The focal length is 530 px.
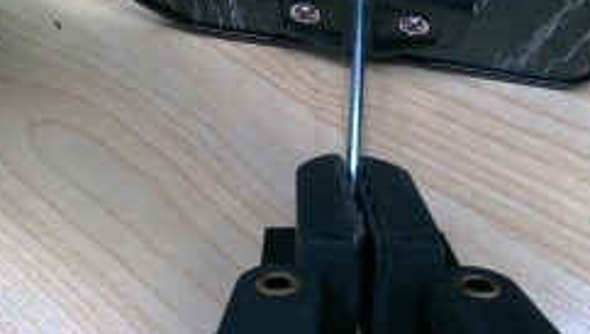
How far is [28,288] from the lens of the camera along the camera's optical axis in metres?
0.109

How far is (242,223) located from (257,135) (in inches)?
0.93

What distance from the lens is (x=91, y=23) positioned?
0.150m

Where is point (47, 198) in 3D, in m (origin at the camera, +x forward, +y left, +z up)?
(0.120, 0.056, -0.007)

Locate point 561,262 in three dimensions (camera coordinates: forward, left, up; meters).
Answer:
(0.111, -0.057, -0.020)

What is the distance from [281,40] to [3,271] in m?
0.086

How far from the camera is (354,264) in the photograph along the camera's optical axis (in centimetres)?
7.6

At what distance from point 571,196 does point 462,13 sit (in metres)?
0.053

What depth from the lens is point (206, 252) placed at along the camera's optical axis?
113 millimetres

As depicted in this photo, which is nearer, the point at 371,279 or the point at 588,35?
the point at 371,279

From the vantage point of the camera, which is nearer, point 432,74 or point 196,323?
point 196,323

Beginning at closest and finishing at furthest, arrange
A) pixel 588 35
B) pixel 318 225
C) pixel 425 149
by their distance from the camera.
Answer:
pixel 318 225
pixel 588 35
pixel 425 149

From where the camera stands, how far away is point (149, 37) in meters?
0.147

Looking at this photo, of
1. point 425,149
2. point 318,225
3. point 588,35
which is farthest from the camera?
point 425,149

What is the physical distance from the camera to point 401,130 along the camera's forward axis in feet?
0.424

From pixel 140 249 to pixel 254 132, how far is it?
3.8 cm

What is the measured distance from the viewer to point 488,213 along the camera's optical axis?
0.117m

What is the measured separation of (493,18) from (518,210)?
4.4cm

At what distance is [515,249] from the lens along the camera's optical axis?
0.368ft

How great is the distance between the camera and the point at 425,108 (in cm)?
13.3

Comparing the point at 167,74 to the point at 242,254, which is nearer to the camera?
the point at 242,254

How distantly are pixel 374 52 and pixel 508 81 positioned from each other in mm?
43

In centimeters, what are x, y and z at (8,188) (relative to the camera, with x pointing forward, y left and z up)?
(12.2, 6.6, -0.5)
